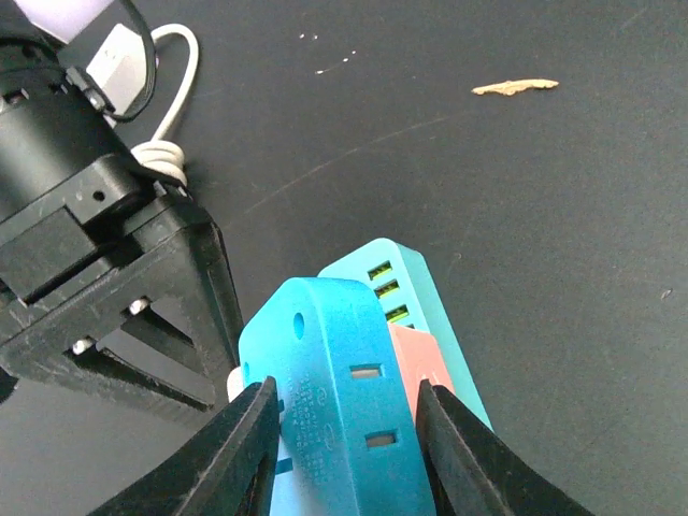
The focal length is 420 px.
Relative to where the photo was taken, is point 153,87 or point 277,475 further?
point 153,87

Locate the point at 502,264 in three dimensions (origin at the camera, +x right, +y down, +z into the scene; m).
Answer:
(0.072, 0.002, 0.193)

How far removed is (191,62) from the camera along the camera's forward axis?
1.195 feet

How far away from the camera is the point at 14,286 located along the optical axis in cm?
12.5

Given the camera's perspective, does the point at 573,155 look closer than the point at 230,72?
Yes

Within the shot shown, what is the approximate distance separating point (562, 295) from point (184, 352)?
0.568 ft

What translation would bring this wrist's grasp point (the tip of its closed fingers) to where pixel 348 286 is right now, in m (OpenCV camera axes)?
(0.000, -0.027, 0.000)

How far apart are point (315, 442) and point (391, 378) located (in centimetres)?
2.0

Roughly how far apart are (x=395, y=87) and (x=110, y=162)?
0.175 meters

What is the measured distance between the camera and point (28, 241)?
0.401 ft

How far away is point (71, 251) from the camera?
0.125 meters

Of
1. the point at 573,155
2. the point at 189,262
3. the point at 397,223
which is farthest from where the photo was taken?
the point at 397,223

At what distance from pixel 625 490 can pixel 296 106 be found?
27.0 cm

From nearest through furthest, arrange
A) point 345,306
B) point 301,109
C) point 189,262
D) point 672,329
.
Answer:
point 345,306, point 189,262, point 672,329, point 301,109

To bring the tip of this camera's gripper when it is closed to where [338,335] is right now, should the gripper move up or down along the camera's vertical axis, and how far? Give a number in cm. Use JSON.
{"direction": "up", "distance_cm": 1.8}

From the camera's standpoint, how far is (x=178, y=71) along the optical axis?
384mm

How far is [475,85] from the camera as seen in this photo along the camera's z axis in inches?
8.63

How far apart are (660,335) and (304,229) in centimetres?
18.4

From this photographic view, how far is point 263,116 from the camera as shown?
0.306 metres

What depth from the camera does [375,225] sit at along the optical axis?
234 millimetres

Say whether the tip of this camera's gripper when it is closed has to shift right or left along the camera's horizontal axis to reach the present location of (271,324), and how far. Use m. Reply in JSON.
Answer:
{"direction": "left", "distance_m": 0.019}

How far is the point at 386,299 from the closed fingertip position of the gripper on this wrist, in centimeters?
9.4

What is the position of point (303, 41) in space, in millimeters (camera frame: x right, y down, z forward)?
(-29, -157, 299)

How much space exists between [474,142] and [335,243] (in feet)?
0.305

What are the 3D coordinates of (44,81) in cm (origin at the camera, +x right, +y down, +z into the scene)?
(-10.4, -6.3, 14.5)

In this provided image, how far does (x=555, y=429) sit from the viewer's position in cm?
16.8

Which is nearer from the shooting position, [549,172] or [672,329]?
[672,329]
